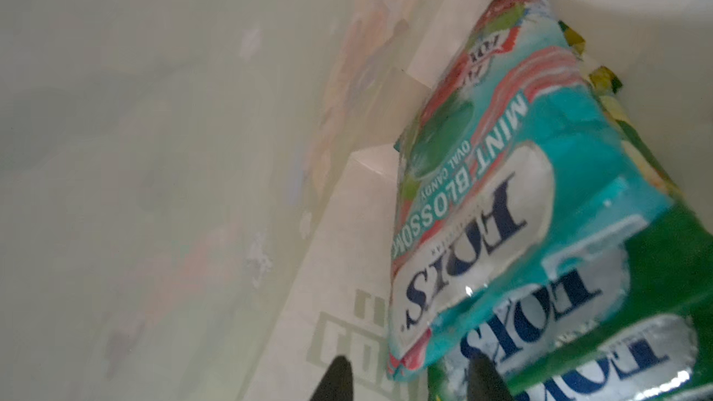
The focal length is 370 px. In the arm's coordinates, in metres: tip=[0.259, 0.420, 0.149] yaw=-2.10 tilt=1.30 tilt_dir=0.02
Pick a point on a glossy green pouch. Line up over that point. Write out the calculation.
Glossy green pouch: pixel (690, 379)
Going straight down, the gripper lands at: (576, 373)
Error right in the image ≈ 0.029 m
Error up in the image ≈ -0.002 m
Image right, in the arm's axes = (cos(yaw), sin(yaw)) = (cos(-2.10), sin(-2.10)) = (-0.505, -0.863)
Image up, in the arm's axes = (-sin(yaw), cos(yaw)) = (0.863, -0.505)
Move = error right * image right + error up * image up = 0.029 * (-0.505, -0.863) + (-0.002) * (0.863, -0.505) = (-0.016, -0.024) m
New position = tip + move = (0.259, 0.420) + (-0.016, -0.024) = (0.243, 0.396) m
Length of the move = sqrt((-0.016)^2 + (-0.024)^2) = 0.029 m
Lined up before moving (within 0.02 m)? 0.029 >= 0.02, so no
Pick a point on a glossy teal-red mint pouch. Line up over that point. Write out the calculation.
Glossy teal-red mint pouch: pixel (490, 191)
Going straight down, the gripper lands at: (576, 373)
Error right in the image ≈ 0.002 m
Error up in the image ≈ 0.053 m
Image right, in the arm's axes = (cos(yaw), sin(yaw)) = (cos(-2.10), sin(-2.10)) = (-0.505, -0.863)
Image up, in the arm's axes = (-sin(yaw), cos(yaw)) = (0.863, -0.505)
Move = error right * image right + error up * image up = 0.002 * (-0.505, -0.863) + 0.053 * (0.863, -0.505) = (0.045, -0.028) m
New position = tip + move = (0.259, 0.420) + (0.045, -0.028) = (0.304, 0.392) m
Length of the move = sqrt(0.045^2 + (-0.028)^2) = 0.053 m
Lined up before moving (within 0.02 m)? 0.053 >= 0.02, so no
